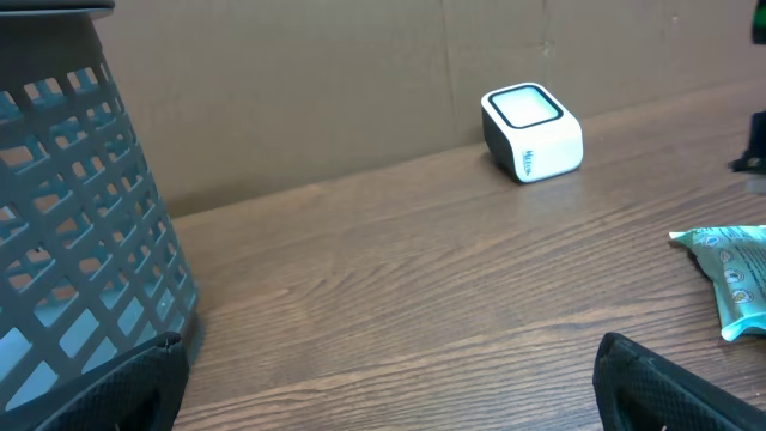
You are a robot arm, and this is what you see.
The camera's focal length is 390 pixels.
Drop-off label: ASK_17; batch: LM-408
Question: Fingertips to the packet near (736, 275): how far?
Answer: 29.9 cm

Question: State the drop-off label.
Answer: The drop-off label is ASK_17.

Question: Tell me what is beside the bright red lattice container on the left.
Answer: The lattice container on the left is grey, not red, and beside it is an open stretch of the wood-grain surface.

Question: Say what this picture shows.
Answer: A grey lattice basket, a small white cube-shaped device and a light teal packet sit on a wood-grain surface in front of a plain brown backing, with dark gripper fingers at the bottom edge.

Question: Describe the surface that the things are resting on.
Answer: They are resting on a brown wood-grain surface.

